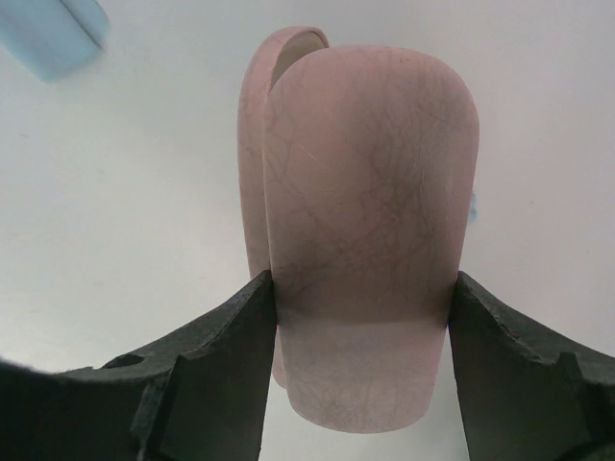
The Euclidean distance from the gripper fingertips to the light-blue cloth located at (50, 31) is twenty-one centimetres.
